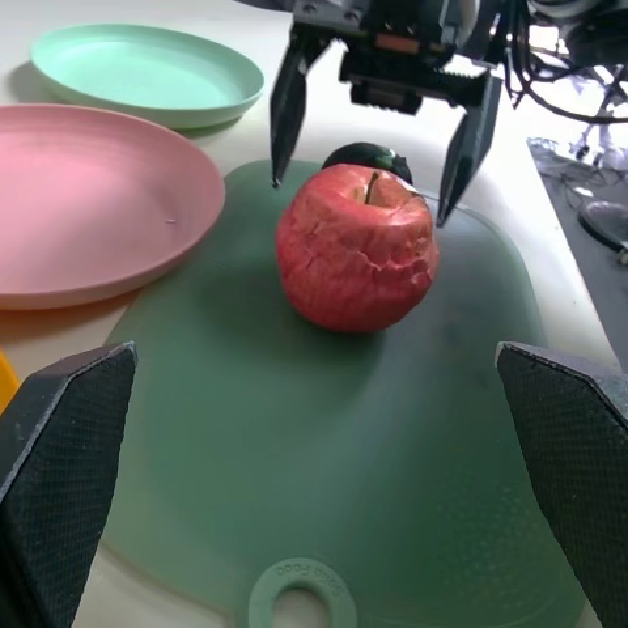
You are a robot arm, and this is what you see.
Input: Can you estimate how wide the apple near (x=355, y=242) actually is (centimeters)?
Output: 7.1 cm.
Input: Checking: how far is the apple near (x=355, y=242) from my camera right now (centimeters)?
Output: 21.0 cm.
